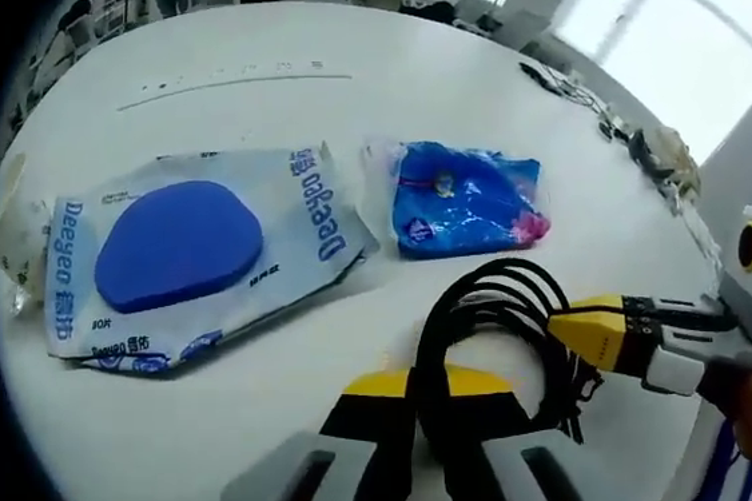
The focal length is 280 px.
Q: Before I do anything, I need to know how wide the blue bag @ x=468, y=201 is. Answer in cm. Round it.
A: Close to 7 centimetres.
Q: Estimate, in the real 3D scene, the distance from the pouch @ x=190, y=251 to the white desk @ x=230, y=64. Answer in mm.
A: I'd say 281 millimetres.
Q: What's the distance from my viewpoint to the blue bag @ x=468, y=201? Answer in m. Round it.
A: Looks like 0.20 metres.
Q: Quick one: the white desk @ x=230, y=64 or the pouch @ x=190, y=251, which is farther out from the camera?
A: That's the white desk.
